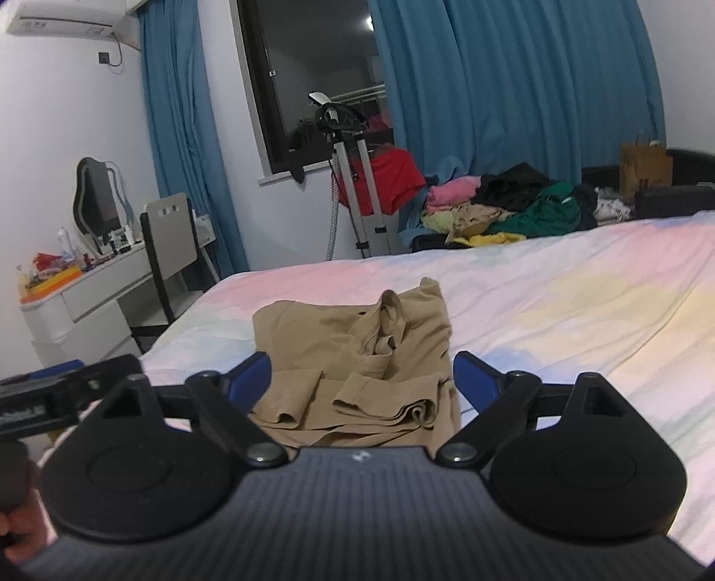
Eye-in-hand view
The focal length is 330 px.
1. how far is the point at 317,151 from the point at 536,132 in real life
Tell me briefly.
Approximately 1.19 metres.
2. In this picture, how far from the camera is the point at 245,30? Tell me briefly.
Depth: 1.54 metres.
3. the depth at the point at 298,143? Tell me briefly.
1.78 metres or so.
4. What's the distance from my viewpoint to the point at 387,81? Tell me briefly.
1.39 metres or so.
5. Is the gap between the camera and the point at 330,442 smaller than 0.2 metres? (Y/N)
N
